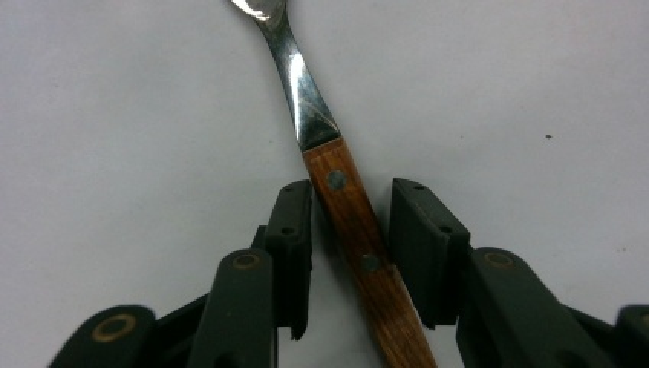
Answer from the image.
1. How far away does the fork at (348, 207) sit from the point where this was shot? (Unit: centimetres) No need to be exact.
9
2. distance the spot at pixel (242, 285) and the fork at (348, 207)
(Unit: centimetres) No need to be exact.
4
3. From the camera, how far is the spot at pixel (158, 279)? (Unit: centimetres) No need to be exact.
11
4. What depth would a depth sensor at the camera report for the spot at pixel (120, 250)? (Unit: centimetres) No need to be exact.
11
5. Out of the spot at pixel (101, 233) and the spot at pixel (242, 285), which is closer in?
spot at pixel (242, 285)
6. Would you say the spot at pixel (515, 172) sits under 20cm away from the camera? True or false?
true
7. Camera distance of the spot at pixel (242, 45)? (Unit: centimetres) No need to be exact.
10
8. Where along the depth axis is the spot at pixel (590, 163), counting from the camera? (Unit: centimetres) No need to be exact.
11
